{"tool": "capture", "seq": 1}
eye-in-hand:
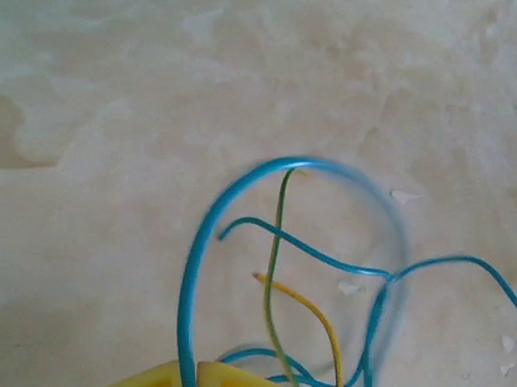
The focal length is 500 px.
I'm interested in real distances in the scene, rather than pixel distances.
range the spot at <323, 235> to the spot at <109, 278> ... 0.079m
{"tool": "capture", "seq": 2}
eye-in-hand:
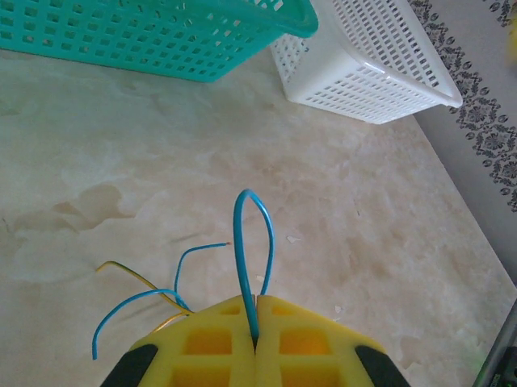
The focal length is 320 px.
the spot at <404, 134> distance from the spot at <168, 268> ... 0.472m
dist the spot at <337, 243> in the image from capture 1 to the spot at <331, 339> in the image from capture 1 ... 0.035m
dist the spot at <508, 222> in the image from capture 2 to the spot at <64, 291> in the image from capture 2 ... 0.698m
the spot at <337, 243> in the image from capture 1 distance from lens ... 0.180m
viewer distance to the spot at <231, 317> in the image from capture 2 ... 0.077m
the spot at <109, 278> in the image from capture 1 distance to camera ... 0.130m
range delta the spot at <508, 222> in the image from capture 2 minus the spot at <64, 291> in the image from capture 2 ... 0.406m
